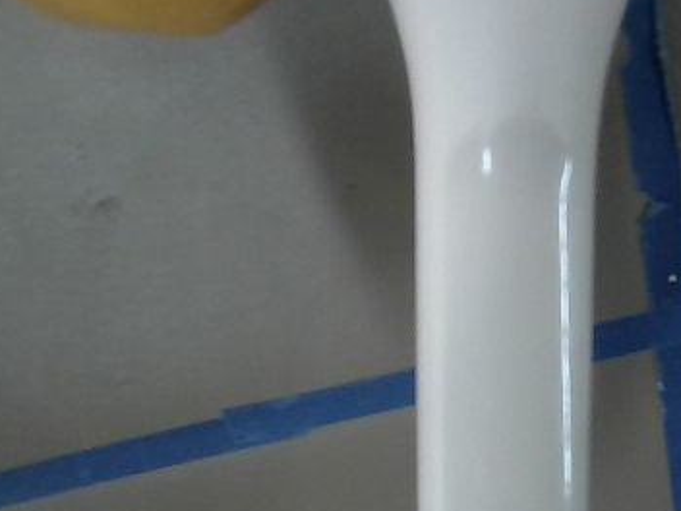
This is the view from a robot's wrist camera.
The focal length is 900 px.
Measured from the camera, pixel (x=281, y=479) is 20.9 cm away.
Measured from the camera, pixel (x=33, y=111) is 17.2 cm away.
Measured from the camera, pixel (x=347, y=324) is 19.2 cm away.
Measured from the camera, pixel (x=202, y=270) is 18.6 cm away.
Measured from the camera, pixel (x=513, y=357) is 11.8 cm away.
Measured from the camera, pixel (x=621, y=219) is 18.2 cm away.
